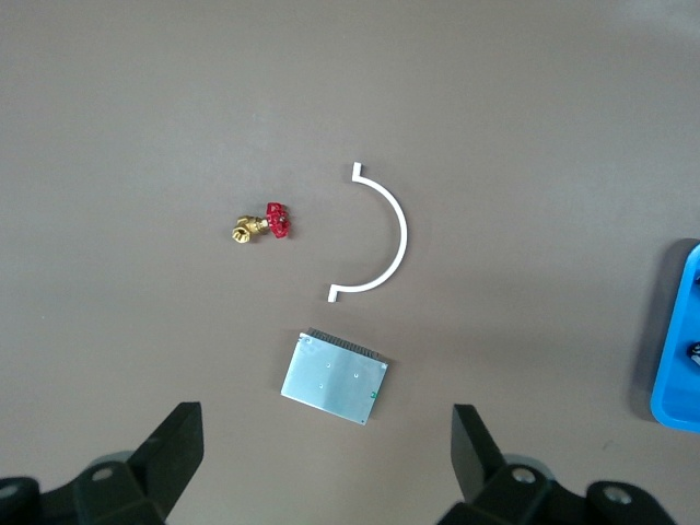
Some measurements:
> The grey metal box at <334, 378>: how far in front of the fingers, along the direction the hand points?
Around 42 centimetres to go.
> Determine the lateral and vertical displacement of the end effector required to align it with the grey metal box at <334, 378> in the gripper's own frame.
Shift 2 centimetres to the left and 13 centimetres down.
